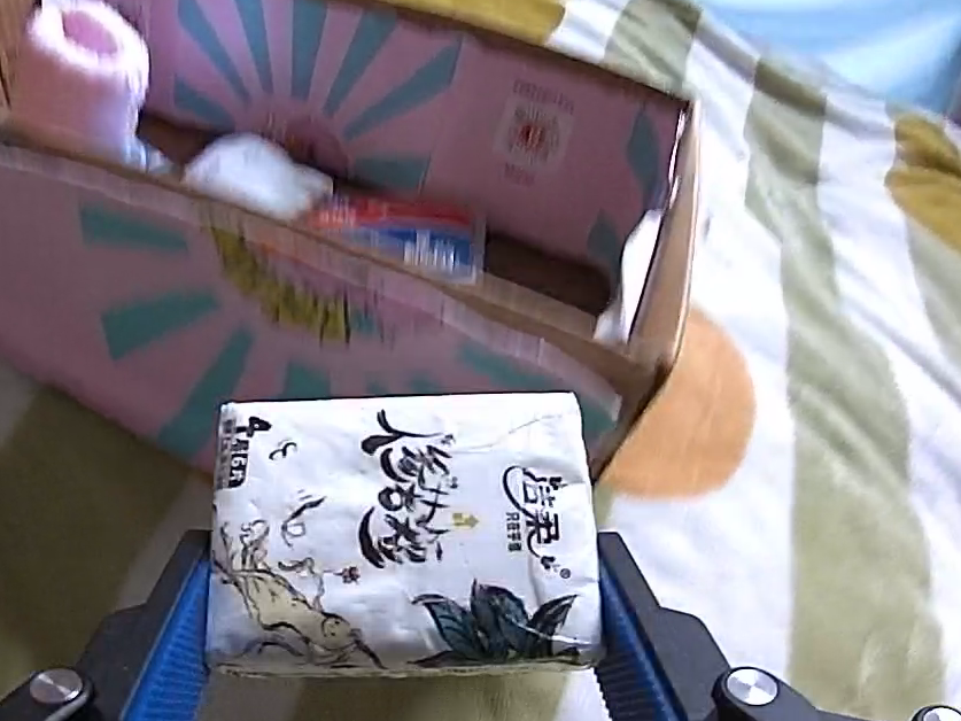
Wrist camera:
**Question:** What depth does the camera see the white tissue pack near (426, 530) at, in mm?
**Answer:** 105 mm.

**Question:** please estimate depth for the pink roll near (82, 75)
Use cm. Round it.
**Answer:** 24 cm.

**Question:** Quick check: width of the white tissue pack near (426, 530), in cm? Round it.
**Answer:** 6 cm.

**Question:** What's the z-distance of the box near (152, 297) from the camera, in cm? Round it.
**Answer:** 19 cm.

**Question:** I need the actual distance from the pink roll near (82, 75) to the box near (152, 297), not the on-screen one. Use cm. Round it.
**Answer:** 13 cm.

